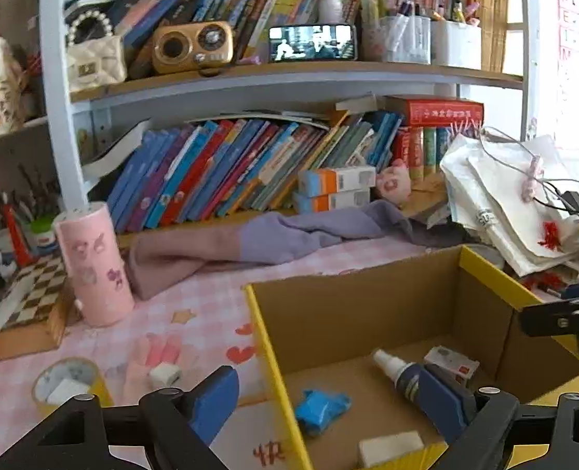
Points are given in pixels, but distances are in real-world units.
Input: Length of the straight line joining pixel (426,151) and pixel (361,38)?
Output: The distance is about 30.0cm.
Input: Length of the straight line joining pixel (35,139) and pixel (417,38)?
Output: The distance is about 86.5cm.
Input: Length of the straight line joining pixel (23,256) and pixel (239,206)?
Output: The distance is about 44.2cm.
